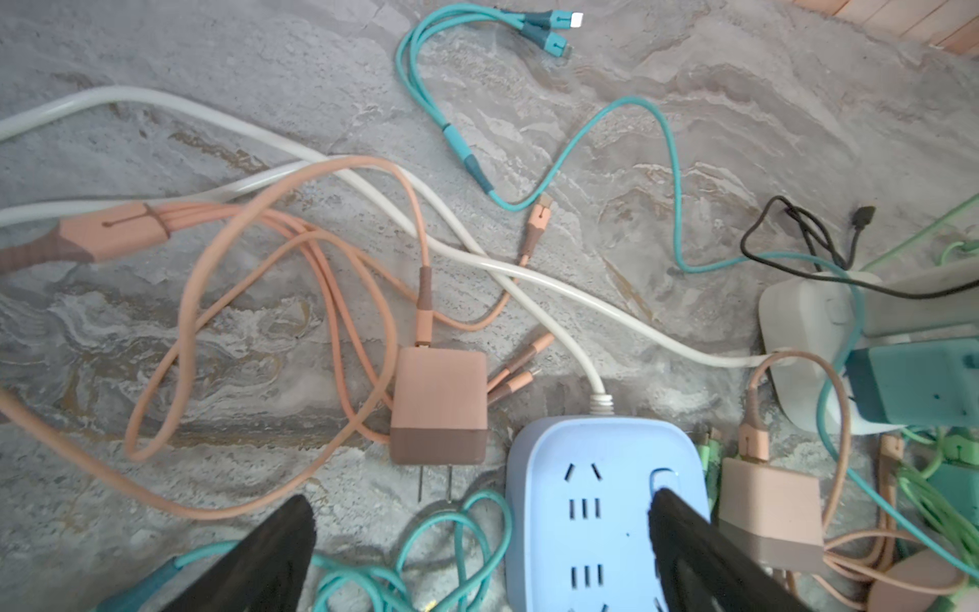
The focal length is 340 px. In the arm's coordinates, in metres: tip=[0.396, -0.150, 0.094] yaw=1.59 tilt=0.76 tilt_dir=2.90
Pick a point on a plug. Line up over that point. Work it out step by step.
Plug: at (440, 428)
Spot straight below the gripper: (438, 467)
Offset right in the picture ~ -0.004 m
Offset up in the picture ~ 0.019 m
Picture right, in the arm's axes = (cos(yaw), sin(yaw)) = (cos(1.59), sin(1.59)) = (-0.019, 1.000)
Picture up, in the arm's axes = (-sin(yaw), cos(yaw)) = (-1.000, -0.019)
Move = offset right * picture right + offset up * picture up = -0.004 * (-0.019, 1.000) + 0.019 * (-1.000, -0.019) = (-0.019, -0.004) m
Goal = tip + move = (0.396, -0.150) + (-0.019, -0.004) = (0.377, -0.154) m
Length of the move = sqrt((-0.019)**2 + (-0.004)**2) = 0.019 m
Already lined up (within 0.02 m)? 0.019 < 0.02, so yes
